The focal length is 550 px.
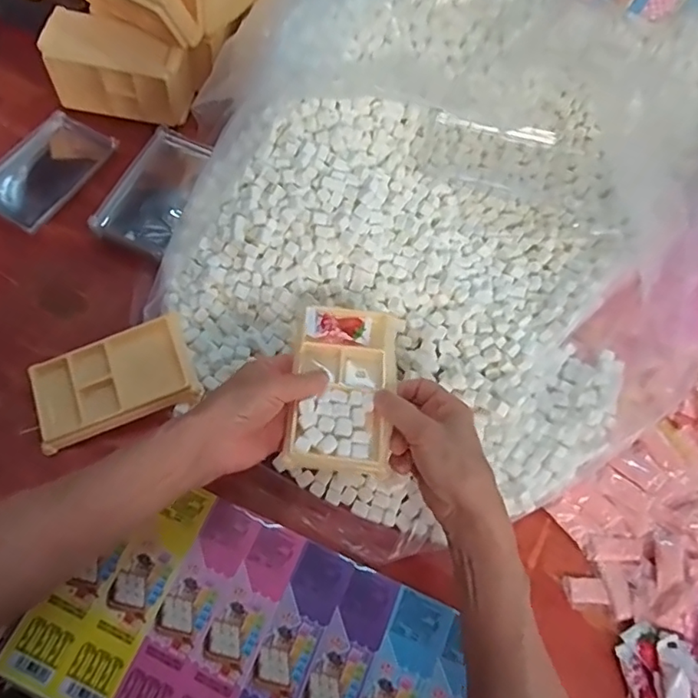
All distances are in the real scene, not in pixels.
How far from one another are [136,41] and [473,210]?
378mm

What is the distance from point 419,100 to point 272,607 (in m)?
0.513

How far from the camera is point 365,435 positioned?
0.418 meters

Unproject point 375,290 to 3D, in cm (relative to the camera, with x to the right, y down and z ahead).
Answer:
(2.2, -5.5, 52.0)

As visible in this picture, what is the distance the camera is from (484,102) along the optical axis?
23.93 inches

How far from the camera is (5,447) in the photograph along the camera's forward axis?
437 millimetres

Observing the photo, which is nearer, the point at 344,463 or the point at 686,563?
the point at 344,463

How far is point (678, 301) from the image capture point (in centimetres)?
52.7

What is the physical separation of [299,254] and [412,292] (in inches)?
4.49

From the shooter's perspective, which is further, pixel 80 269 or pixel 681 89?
pixel 681 89

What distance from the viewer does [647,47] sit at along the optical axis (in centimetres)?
60.1

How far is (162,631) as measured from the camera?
1.319 feet

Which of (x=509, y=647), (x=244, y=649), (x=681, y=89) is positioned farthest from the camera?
(x=681, y=89)

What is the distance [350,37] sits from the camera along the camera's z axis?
552mm

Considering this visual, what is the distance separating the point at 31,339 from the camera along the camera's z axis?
0.464 m

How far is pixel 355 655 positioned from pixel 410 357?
0.246 meters

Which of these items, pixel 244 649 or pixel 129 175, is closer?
pixel 244 649

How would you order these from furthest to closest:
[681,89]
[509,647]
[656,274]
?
[681,89]
[656,274]
[509,647]

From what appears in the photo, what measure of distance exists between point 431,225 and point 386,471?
0.268 m

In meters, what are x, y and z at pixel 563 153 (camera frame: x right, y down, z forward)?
(0.228, -0.213, 0.623)

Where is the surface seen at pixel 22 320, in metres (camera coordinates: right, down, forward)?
(-0.296, -0.026, 0.472)

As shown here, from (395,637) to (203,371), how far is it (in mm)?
259

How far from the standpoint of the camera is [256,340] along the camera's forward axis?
49.1cm
